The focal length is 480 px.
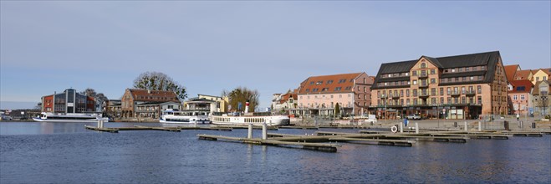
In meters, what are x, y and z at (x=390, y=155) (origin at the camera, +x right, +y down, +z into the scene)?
(9.64, 5.27, 39.69)

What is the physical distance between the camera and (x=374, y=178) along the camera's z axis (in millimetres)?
27391

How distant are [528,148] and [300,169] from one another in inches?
1039

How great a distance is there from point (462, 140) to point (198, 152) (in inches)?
1187

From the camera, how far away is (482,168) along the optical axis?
31.6 meters

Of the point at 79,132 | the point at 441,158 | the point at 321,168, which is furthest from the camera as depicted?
the point at 79,132

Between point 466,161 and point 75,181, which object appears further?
point 466,161

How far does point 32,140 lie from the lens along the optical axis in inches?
2315

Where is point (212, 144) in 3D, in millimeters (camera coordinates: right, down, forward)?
(-6856, 5713, 51938)

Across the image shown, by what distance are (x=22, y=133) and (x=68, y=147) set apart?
35.4 meters

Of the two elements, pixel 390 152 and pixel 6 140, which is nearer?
pixel 390 152

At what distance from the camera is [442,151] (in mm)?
42875

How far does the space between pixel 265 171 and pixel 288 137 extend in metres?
20.9

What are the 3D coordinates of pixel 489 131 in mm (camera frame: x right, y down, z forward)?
(28977, 5377, 64312)

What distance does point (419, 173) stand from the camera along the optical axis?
29.4 metres

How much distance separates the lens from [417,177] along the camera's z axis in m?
27.7

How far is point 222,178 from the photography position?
27516 millimetres

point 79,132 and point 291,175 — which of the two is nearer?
point 291,175

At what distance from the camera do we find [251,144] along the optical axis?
49.8 meters

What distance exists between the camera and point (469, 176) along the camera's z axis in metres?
28.1

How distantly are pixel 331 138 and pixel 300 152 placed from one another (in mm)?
11200

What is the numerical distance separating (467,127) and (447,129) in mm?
5928

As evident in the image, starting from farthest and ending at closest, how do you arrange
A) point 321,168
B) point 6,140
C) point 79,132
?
point 79,132 → point 6,140 → point 321,168
